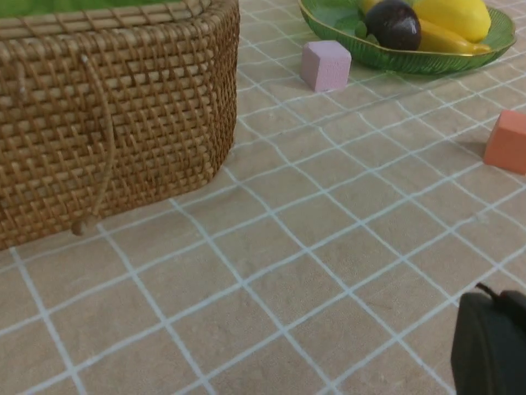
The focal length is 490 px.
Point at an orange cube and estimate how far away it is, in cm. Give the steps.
Pixel: (516, 137)
Edges: (506, 169), (523, 113)
Span in pixels = sqrt((523 - 506)^2 + (169 - 113)^2) = 59 px
Actual span: about 4.9 cm
Distance from the camera = focal length * actual span / span in pixels = 490 * 4.9 / 59 = 40.7 cm
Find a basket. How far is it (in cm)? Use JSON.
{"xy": [92, 92], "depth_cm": 26.4}
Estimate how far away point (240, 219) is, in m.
0.335
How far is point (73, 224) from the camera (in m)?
0.306
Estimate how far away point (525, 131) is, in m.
0.398
